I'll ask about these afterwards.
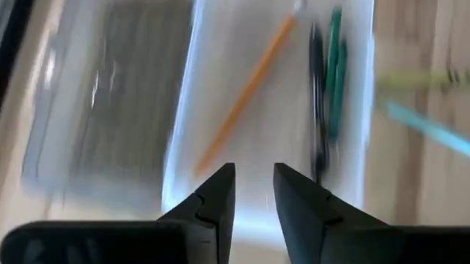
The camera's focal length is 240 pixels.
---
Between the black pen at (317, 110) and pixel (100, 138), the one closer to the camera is the black pen at (317, 110).
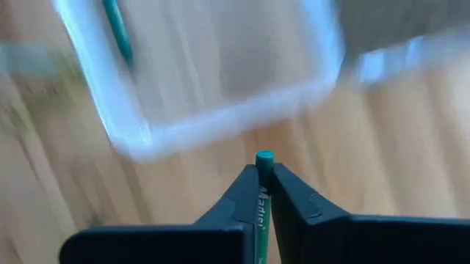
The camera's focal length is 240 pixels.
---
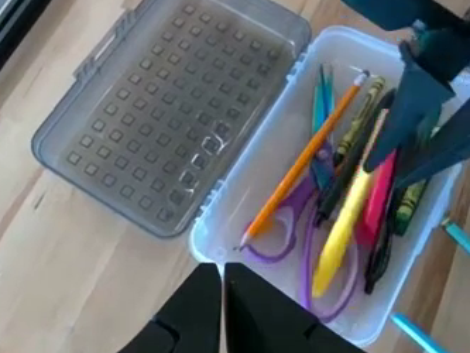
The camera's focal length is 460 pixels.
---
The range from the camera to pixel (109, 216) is 348 millimetres.
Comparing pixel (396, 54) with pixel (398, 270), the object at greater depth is pixel (396, 54).
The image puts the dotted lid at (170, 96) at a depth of 395 millimetres.
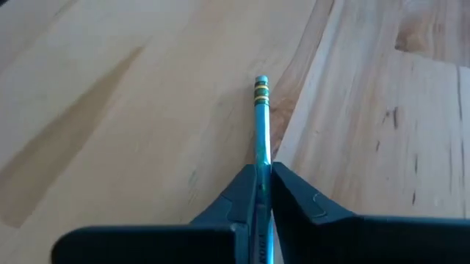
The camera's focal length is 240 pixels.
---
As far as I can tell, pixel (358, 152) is 90 millimetres from the camera.
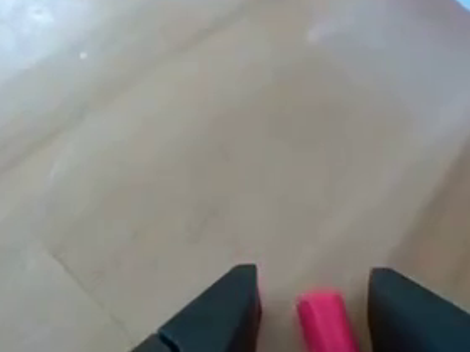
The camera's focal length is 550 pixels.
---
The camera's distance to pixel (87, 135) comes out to 129 millimetres.
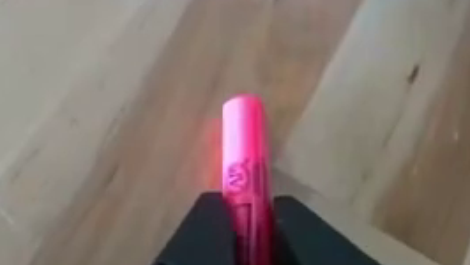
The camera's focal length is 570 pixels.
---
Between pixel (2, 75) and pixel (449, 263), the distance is 86 millimetres.
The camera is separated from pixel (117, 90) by 104 millimetres.
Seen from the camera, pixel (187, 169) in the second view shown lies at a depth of 174 millimetres.
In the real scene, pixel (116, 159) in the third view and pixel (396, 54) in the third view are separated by 249 millimetres, point to point.
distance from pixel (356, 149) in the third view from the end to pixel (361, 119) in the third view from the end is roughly 14 millimetres
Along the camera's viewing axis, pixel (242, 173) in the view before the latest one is 127 millimetres out.
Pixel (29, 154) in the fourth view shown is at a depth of 97 millimetres.
